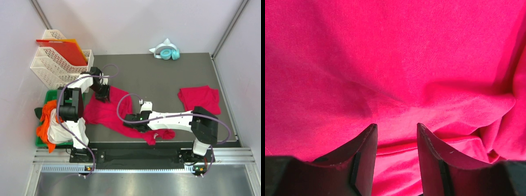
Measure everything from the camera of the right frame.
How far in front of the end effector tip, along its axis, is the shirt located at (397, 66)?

~2.0 centimetres

